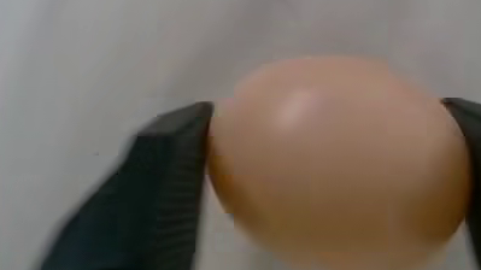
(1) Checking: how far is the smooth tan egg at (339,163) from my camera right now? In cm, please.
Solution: About 7.7 cm
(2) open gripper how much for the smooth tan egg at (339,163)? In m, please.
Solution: About 0.048 m
